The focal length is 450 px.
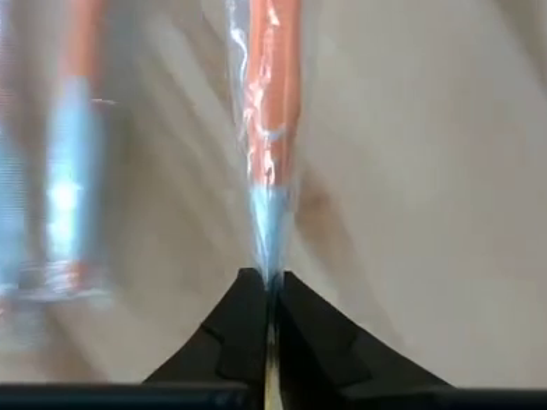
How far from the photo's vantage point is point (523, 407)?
0.120ft

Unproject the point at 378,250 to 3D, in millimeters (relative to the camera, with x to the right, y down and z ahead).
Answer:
(38, 17, 170)

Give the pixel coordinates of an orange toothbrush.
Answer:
[265, 80]

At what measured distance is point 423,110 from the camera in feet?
0.552

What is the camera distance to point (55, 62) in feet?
0.466

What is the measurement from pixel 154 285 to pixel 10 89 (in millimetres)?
81

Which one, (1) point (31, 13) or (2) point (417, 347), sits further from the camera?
(2) point (417, 347)

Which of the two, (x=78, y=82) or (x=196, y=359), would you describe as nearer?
(x=196, y=359)

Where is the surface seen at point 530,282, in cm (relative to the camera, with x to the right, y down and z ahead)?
(9.8, 3.0, 18.3)

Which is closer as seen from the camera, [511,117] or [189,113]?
[189,113]

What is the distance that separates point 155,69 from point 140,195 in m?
0.043

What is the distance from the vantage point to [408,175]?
0.555ft

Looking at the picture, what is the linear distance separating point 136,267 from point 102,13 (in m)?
0.085

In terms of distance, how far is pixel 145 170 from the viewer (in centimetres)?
15.1

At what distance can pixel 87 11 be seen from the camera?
0.143 meters

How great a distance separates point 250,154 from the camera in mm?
158

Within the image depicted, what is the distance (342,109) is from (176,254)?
77 millimetres

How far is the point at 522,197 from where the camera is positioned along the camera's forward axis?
0.179m
